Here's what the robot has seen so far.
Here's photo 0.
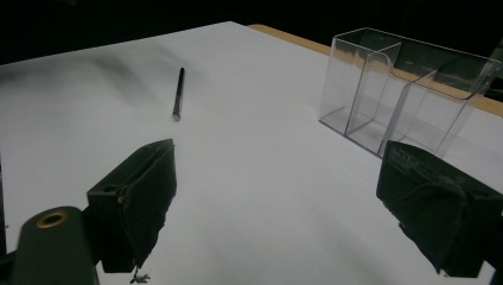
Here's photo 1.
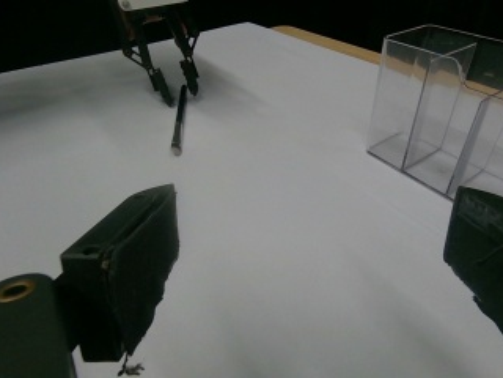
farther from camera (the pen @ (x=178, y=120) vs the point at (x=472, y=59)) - The pen @ (x=178, y=120)
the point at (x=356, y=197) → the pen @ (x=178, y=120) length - 8.0 inches
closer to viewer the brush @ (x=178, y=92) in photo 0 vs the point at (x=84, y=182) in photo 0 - The point at (x=84, y=182) in photo 0
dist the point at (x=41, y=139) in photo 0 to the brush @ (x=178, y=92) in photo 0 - 6.7 inches
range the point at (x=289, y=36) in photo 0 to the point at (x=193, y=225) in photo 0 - 22.7 inches
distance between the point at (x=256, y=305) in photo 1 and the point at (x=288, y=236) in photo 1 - 2.2 inches
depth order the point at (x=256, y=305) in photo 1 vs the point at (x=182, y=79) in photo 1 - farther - The point at (x=182, y=79) in photo 1
